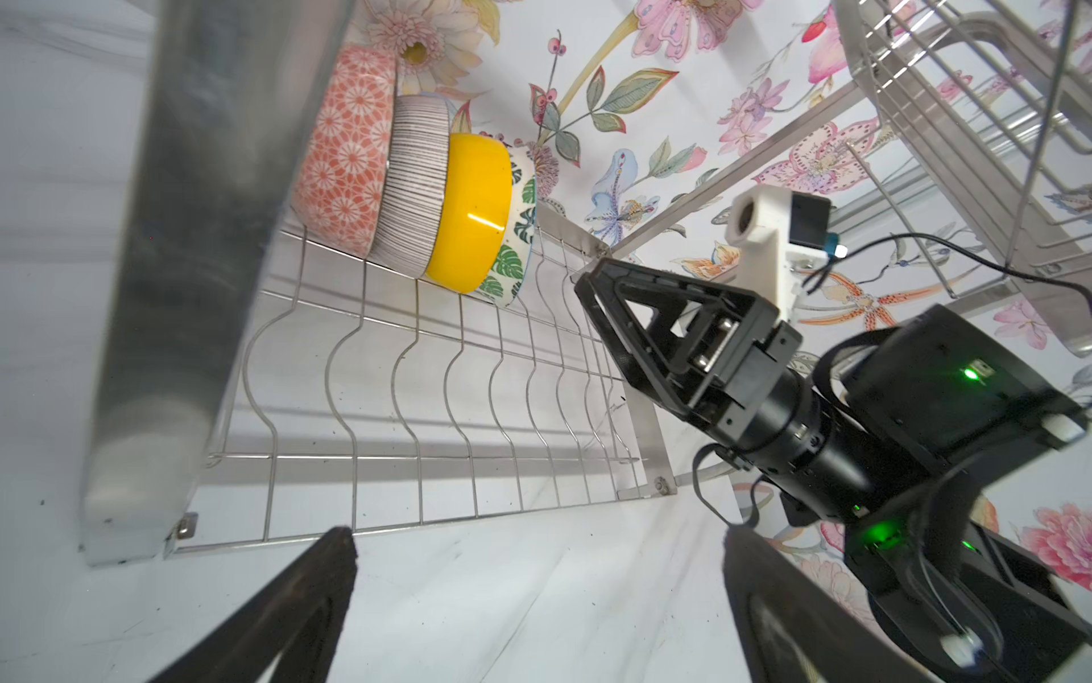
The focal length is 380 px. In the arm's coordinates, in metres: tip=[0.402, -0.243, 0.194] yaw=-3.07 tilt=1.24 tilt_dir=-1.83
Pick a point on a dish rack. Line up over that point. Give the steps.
Dish rack: pixel (177, 266)
Going straight down, the gripper lands at: (305, 595)
Error right in the image ≈ -0.087 m
Error up in the image ≈ 0.032 m
Image right, in the arm's axes = (cos(yaw), sin(yaw)) = (cos(-3.07), sin(-3.07)) = (-0.997, -0.072)
Image up, in the arm's axes = (-sin(yaw), cos(yaw)) = (0.072, -0.997)
Move = error right × image right + error up × image up = -0.087 × (-0.997, -0.072) + 0.032 × (0.072, -0.997) = (0.089, -0.026) m
Goal = tip + move = (0.402, -0.243) + (0.089, -0.026) = (0.491, -0.269) m
Length of the move = √(0.089² + (-0.026)²) = 0.093 m
Lined up before moving (within 0.02 m)? 0.093 ≥ 0.02, so no
